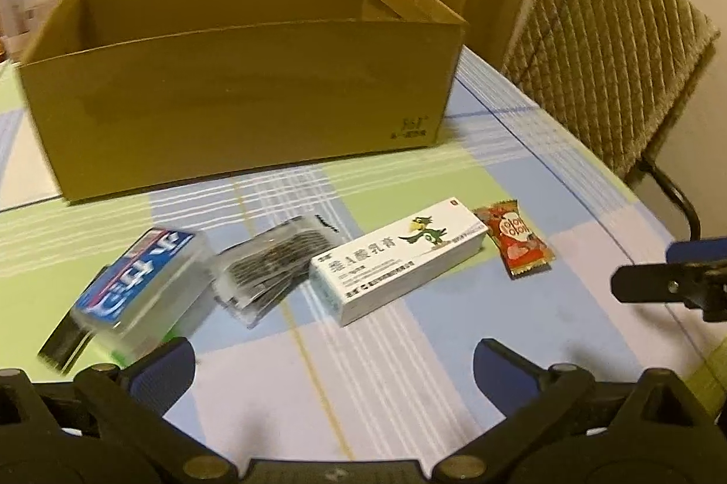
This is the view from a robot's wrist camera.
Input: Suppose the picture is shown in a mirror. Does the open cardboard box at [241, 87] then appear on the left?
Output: No.
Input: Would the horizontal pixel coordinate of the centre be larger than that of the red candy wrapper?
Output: No.
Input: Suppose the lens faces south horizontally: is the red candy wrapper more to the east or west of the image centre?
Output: West.
